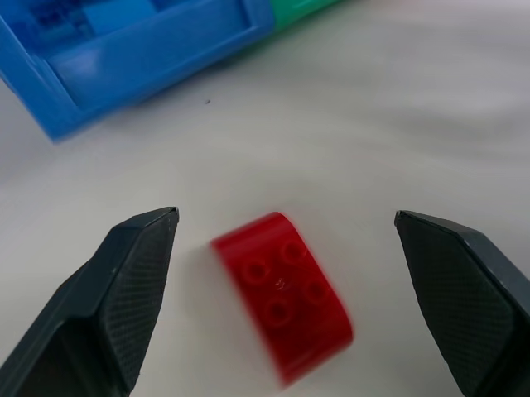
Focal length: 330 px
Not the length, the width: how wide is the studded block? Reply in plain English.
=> About 2.9 cm, judging by the image.
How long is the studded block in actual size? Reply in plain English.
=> 5.6 cm or so.
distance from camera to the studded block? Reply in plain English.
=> Around 11.2 cm.
